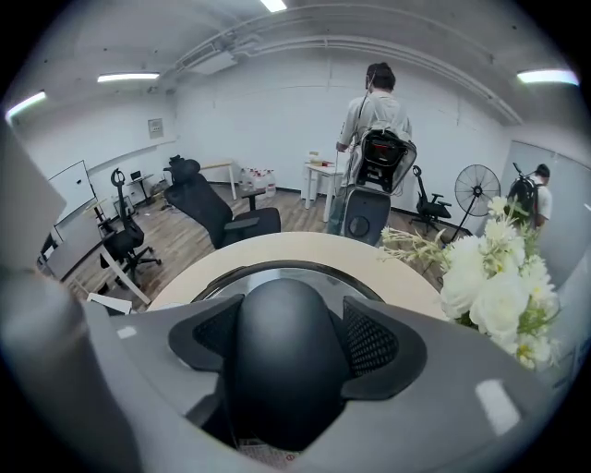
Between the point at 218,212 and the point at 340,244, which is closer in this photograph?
the point at 340,244

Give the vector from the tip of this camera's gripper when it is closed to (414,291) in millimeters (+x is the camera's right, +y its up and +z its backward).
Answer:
(421, -154, -266)

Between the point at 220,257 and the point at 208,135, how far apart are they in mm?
3991

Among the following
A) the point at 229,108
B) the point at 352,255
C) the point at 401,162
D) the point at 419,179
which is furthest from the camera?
the point at 229,108

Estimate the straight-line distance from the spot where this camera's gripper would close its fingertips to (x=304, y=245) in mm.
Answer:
464

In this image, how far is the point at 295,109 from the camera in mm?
2070

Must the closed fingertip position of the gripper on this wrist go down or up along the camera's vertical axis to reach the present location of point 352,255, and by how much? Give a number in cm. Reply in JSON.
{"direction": "down", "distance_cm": 4.1}

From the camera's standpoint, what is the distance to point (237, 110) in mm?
2324

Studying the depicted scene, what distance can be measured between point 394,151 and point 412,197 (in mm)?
2390

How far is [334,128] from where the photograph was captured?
82.22 inches

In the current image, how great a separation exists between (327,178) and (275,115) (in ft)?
5.33

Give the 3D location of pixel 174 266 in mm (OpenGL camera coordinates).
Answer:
(-1389, -405, -1308)

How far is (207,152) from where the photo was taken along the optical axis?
3.13 metres

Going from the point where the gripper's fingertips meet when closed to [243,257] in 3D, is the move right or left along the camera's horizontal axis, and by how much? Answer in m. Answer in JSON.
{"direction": "left", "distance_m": 0.181}

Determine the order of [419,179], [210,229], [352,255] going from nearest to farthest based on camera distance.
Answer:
1. [352,255]
2. [210,229]
3. [419,179]

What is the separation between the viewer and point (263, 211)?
1.32 meters

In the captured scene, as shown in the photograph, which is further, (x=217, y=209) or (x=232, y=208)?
(x=232, y=208)

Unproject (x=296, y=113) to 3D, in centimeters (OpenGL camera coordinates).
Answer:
(4.7, 218.0, -210.9)

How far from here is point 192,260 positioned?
4.591 ft

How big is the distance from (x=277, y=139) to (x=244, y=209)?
154.2 centimetres

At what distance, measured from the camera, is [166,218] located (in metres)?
2.15

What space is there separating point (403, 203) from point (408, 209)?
0.19 m

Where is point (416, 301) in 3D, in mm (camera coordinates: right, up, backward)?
(398, -229, -342)

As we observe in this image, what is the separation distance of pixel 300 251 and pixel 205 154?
4.22 m

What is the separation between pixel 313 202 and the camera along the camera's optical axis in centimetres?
262.4

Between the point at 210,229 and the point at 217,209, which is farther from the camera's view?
the point at 217,209

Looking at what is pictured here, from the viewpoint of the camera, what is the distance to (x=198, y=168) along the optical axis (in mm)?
987
